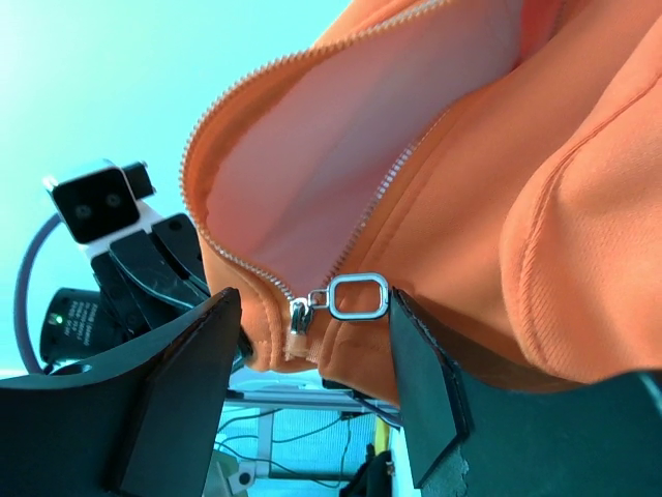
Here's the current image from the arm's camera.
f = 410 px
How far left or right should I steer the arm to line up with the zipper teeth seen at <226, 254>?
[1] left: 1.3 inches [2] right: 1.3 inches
[1]
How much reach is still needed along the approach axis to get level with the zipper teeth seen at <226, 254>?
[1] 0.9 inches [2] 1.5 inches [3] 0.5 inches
[3]
